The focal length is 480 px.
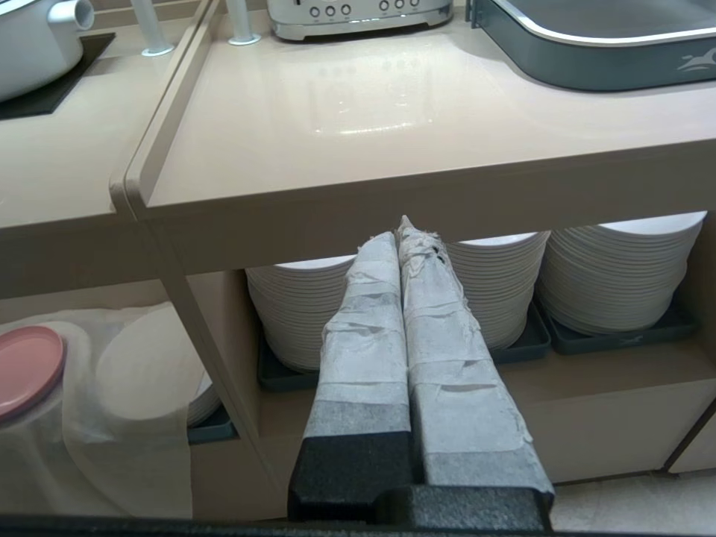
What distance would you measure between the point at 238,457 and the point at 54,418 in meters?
0.307

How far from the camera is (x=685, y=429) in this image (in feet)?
3.121

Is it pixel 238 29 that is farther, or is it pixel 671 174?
pixel 238 29

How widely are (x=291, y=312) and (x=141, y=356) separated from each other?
31.2 cm

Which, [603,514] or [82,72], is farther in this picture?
[603,514]

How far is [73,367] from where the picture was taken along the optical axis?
2.712ft

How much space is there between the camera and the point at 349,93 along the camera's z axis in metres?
0.618

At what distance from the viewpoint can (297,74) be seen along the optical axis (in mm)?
680

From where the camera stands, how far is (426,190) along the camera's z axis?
0.476 m

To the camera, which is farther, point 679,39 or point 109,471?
point 109,471

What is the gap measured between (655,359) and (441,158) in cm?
63.5

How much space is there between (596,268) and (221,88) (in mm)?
639

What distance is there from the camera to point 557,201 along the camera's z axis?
1.639 ft

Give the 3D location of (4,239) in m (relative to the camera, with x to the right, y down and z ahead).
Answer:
(-0.346, -0.029, 0.464)

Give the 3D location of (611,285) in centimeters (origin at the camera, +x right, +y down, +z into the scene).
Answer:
(41.6, 2.7, 78.2)

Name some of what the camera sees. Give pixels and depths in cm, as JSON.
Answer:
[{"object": "white plate stacks", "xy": [579, 283], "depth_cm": 80.5}]

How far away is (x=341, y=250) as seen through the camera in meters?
0.526

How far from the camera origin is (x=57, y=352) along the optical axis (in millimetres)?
836
